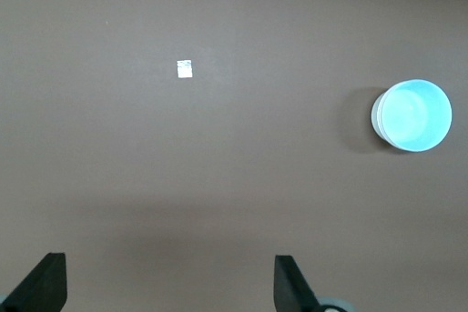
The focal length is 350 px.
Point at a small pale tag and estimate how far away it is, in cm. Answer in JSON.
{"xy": [184, 69], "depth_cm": 62.7}
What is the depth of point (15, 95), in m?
0.625
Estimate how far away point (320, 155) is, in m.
0.633
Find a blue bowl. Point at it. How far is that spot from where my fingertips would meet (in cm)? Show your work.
Where the fingertips would meet: at (171, 261), depth ≈ 16.4 cm
Blue bowl: at (416, 114), depth ≈ 62.1 cm
Ahead = object depth - fingertip depth = 62.1 - 16.4 = 45.7 cm
Right of the fingertips ≈ 40.5 cm
Down from the fingertips ≈ -8.8 cm
Straight-line distance = √(ahead² + right² + down²) = √(45.7² + 40.5² + (-8.8)²) = 61.7 cm
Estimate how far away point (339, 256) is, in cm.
63.5
